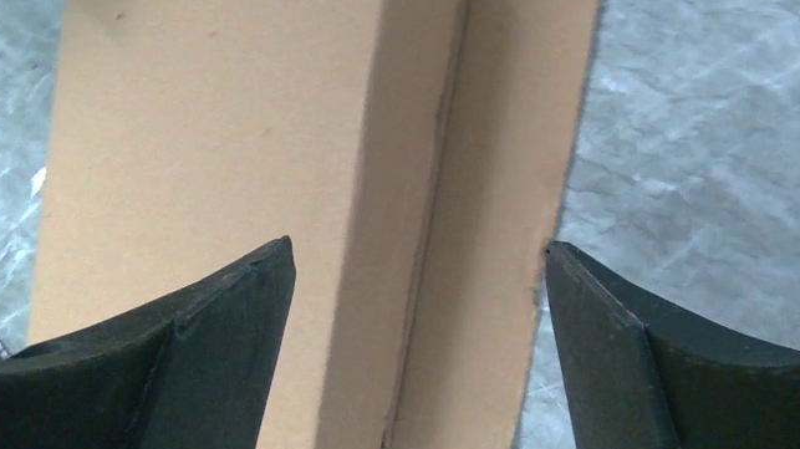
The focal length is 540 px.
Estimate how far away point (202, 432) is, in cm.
8.9
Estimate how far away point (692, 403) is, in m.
0.061
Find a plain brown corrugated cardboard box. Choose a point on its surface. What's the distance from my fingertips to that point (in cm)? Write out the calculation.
Where the fingertips would meet: pixel (420, 254), depth ≈ 14.9 cm
Plain brown corrugated cardboard box: pixel (286, 18), depth ≈ 20.9 cm
Forward = object depth - fingertip depth = 20.9 - 14.9 = 6.0 cm
Right of the fingertips ≈ -5.4 cm
Down from the fingertips ≈ -8.4 cm
Total distance = √(forward² + right² + down²) = √(6.0² + (-5.4)² + (-8.4)²) = 11.6 cm
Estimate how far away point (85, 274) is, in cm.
24.9
